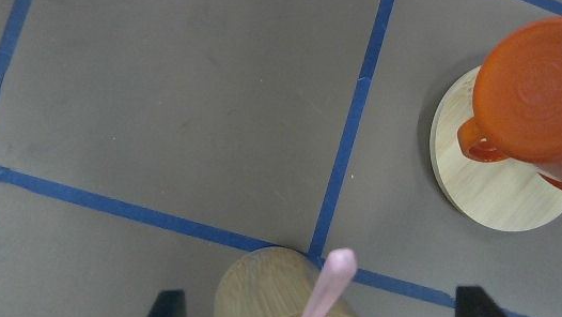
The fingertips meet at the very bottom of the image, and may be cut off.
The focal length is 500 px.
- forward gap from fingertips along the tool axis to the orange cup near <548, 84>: 62 mm.
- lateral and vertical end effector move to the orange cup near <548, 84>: Right: 103 mm, then up: 69 mm.
